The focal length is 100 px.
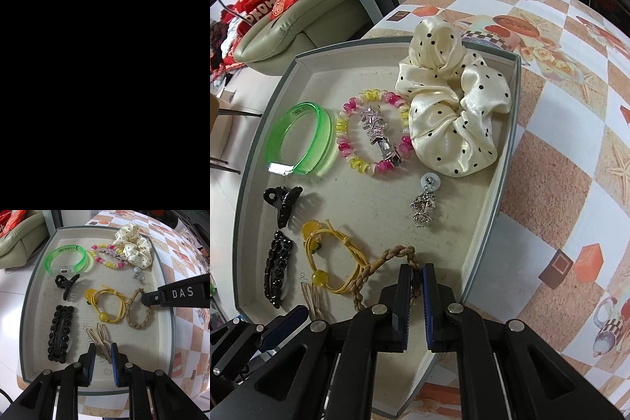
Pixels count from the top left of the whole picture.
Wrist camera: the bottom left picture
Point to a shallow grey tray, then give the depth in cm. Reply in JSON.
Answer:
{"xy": [27, 300], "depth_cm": 10.6}

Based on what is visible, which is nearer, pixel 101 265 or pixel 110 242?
pixel 101 265

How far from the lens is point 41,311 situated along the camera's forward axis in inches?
5.20

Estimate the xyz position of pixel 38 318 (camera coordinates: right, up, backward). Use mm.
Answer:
(-102, -4, -129)

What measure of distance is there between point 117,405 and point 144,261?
26.3 centimetres

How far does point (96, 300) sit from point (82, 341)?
0.194 ft

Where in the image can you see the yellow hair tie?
(109, 307)

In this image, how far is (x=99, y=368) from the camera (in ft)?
0.41

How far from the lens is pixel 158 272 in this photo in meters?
0.15

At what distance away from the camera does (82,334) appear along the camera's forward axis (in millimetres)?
132

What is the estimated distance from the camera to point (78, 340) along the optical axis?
0.13 metres

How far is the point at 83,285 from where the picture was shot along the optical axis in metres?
0.15

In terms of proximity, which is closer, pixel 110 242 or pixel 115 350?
pixel 115 350

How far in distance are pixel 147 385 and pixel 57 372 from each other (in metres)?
0.08

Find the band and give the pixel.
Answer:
(136,321)

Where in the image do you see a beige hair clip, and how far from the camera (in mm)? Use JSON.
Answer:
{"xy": [99, 334], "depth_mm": 132}

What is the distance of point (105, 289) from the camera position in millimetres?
143

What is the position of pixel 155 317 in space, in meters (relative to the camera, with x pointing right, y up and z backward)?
(0.086, -0.004, -0.153)

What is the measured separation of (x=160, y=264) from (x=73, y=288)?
0.524 feet

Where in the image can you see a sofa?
(12, 245)

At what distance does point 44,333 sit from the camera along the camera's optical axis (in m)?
0.13

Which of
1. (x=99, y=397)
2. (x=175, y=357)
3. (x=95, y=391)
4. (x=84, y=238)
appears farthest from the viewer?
(x=84, y=238)
